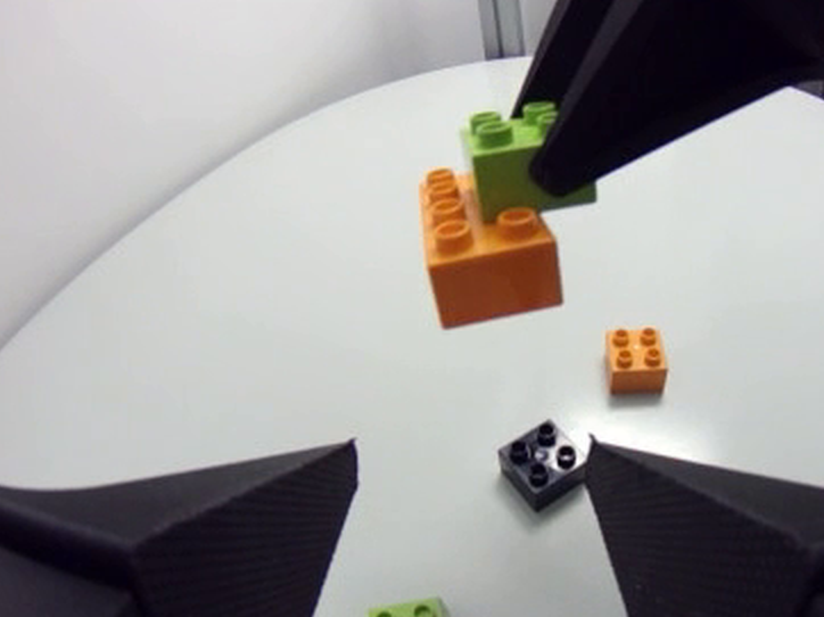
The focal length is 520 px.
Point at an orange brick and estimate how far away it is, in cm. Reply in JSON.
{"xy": [495, 274], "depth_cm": 12.2}
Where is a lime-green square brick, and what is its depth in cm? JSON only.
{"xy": [424, 611], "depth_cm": 18.6}
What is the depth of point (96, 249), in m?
0.535
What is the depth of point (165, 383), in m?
0.335
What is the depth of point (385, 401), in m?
0.299
